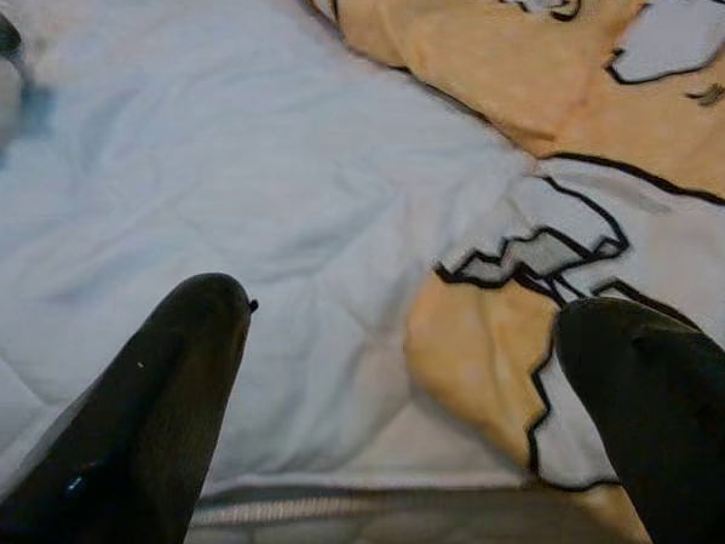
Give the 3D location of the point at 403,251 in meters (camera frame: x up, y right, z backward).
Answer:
(0.012, 0.024, -0.294)

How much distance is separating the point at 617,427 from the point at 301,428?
0.205 m

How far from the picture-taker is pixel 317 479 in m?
0.269

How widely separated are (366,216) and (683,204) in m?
0.187

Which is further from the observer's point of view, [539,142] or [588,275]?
[539,142]

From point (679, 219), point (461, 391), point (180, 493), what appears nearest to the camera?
point (180, 493)

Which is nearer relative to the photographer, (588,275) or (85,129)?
(588,275)

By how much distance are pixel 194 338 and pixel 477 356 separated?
0.197 m

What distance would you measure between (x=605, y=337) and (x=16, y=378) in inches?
10.94

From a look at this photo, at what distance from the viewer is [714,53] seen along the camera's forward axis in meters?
0.332

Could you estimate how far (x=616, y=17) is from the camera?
0.400 m

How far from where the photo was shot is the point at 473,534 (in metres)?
0.339

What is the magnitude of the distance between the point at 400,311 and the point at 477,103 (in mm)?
184

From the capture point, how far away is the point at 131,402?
0.061 metres

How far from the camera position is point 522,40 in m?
0.402

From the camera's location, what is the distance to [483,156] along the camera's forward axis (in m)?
0.345

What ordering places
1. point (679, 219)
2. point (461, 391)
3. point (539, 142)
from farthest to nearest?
point (539, 142)
point (679, 219)
point (461, 391)

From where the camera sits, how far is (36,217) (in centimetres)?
29.7

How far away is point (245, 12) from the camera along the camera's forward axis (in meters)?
0.466

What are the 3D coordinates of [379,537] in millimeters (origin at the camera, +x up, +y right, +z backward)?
(-176, 11, -327)

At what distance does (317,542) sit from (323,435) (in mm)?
103

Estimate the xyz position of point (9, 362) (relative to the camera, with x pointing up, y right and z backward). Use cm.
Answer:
(-4.6, -18.1, -25.4)

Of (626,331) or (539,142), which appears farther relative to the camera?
(539,142)
